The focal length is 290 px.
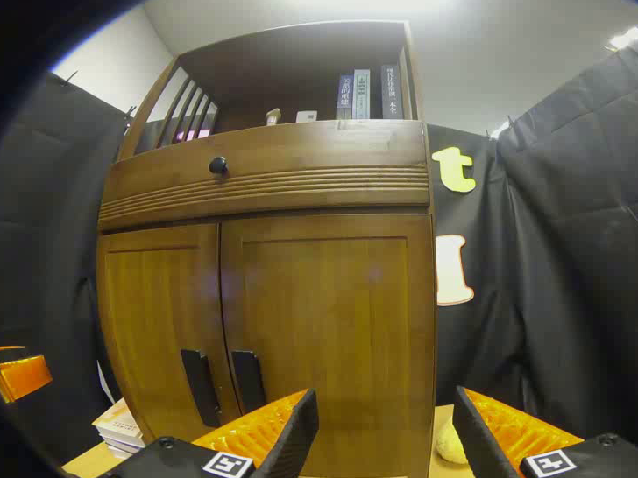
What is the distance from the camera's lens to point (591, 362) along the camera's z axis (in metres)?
0.49

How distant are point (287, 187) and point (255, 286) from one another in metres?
0.15

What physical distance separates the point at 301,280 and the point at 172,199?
25.0cm

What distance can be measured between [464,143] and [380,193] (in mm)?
1305

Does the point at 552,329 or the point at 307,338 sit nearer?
the point at 307,338

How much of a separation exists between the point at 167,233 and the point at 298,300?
0.763 ft

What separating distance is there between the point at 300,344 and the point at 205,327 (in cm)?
14.1

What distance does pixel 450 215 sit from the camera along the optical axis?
50.18 inches

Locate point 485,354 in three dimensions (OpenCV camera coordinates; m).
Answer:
(0.758, 0.606, 1.021)

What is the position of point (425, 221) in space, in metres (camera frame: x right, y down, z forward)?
(0.130, -0.026, 0.328)

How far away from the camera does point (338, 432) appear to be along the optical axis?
31.0 centimetres

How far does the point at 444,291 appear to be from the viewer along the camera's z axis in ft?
3.90

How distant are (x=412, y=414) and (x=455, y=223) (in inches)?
45.36

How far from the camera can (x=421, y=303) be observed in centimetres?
31.7

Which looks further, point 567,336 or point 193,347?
point 567,336

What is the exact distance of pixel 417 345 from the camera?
0.31 m

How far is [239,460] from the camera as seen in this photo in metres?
0.06

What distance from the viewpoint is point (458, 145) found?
1311 mm

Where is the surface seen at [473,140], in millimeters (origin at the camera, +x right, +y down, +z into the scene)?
(805, -656, 1294)

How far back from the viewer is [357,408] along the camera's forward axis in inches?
12.27

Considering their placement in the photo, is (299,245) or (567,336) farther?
(567,336)
